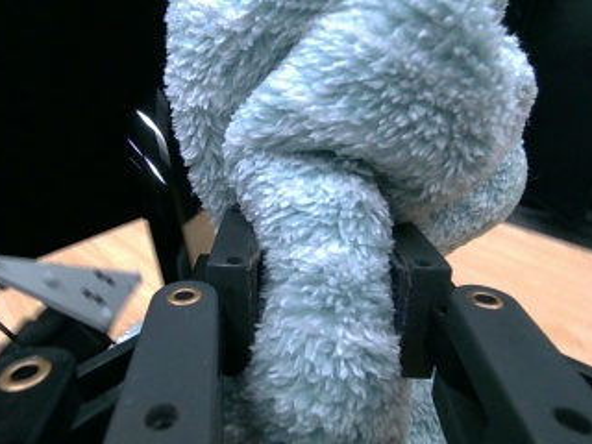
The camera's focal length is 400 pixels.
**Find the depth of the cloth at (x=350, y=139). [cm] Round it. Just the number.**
8

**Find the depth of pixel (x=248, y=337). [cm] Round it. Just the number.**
8

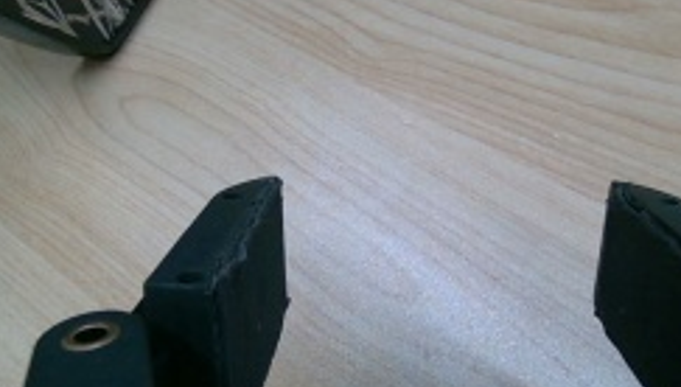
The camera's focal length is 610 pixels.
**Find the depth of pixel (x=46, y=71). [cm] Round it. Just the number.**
19

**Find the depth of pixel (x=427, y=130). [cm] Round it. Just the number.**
16

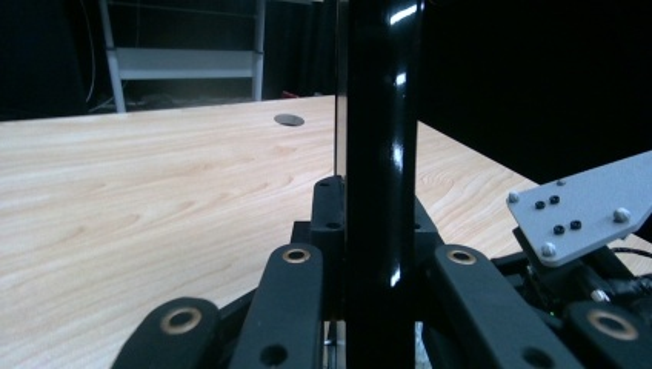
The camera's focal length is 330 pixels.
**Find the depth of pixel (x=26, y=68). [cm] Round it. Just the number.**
130

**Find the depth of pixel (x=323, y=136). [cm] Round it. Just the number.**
52

